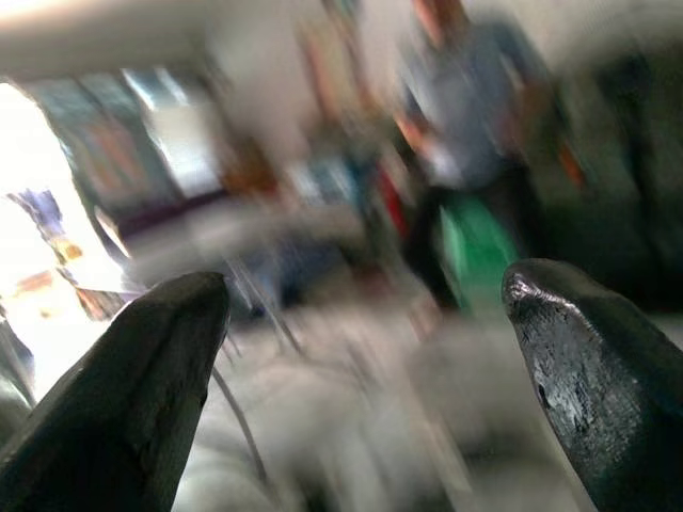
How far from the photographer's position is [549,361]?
0.268 ft

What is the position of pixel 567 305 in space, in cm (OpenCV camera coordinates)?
(3.9, 1.0, 7.5)

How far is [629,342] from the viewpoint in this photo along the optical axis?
0.06m

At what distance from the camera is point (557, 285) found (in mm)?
81

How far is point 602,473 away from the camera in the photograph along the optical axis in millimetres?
68

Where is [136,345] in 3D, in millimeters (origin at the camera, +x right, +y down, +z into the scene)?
(-32, 15, 66)

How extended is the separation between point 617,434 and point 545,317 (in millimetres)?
23

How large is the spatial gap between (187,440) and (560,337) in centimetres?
6.9

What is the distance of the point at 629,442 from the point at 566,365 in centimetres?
1.6

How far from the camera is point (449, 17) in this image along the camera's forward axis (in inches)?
40.21

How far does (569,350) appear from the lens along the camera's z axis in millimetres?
74

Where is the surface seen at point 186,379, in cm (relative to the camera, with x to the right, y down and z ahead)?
(-2.7, 2.2, 7.4)

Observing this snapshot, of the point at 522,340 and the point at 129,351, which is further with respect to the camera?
the point at 522,340

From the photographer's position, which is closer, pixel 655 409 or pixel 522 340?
pixel 655 409

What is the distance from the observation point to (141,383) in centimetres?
6.1

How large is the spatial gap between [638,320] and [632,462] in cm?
2.1

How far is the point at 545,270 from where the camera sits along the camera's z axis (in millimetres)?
89

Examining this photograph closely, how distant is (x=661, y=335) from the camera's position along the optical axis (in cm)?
6.5
